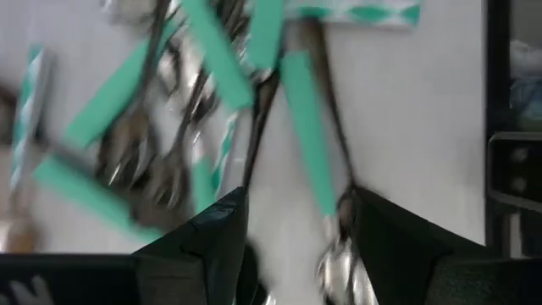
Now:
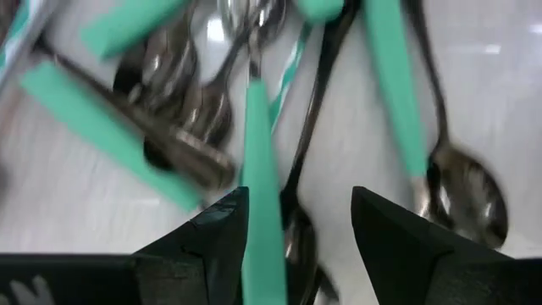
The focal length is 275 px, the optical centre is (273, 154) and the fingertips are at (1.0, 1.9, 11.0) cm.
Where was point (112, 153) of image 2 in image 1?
[107, 217]
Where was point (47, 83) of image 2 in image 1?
[51, 174]
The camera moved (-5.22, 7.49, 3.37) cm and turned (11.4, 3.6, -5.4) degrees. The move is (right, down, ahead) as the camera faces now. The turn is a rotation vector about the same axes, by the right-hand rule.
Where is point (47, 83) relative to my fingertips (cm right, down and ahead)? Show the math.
Same point in image 1: (51, 174)
Lens distortion: small
Corrected for the turn = (51, 174) rotated by (-11.4, -3.6, 5.4) degrees = (10, 209)
Disparity in y = 209 - 83 = 126 px
Pixels from centre = 209 - 154 = 55 px
Depth = (focal length * move down - pixels from centre * move ahead) / disparity = (275 * 7.49 - 55 * 3.37) / 126 = (2059.75 - 185.35) / 126 = 1874.4 / 126 = 14.9 cm
Right of the camera ~ -12.4 cm
Down from the camera ~ -3.9 cm
From the fingertips = (right, down, depth) - fingertips = (-12.4, -3.9, 14.9) - (1.0, 1.9, 11.0) = (-13.4, -5.8, 3.9) cm
Would closing now pinch that exact spot? no
